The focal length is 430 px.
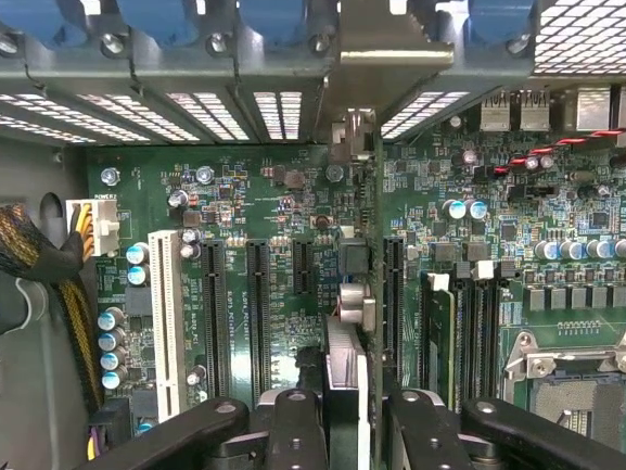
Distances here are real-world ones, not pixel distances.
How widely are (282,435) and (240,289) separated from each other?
0.114 metres

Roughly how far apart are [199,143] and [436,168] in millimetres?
108

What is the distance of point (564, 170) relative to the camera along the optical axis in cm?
20.0

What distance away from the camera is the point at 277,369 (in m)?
0.201

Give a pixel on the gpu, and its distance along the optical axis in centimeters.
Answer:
(347, 358), 12.4 centimeters

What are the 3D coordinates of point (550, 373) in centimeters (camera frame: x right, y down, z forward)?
(11.8, 6.9, 20.7)

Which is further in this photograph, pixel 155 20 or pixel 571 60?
pixel 571 60

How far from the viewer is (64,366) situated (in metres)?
0.181

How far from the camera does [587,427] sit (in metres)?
0.209

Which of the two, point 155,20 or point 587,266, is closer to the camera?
point 155,20

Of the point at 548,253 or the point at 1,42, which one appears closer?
the point at 1,42

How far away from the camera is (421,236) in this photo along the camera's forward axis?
0.199m

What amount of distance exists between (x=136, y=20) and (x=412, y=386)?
7.34 inches

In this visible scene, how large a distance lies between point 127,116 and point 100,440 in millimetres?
134

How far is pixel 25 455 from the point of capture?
15.6cm

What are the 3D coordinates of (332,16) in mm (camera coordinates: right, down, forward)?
(4, -43, 83)

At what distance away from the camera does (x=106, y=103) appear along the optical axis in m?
0.109

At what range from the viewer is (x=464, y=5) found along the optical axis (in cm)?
8.2
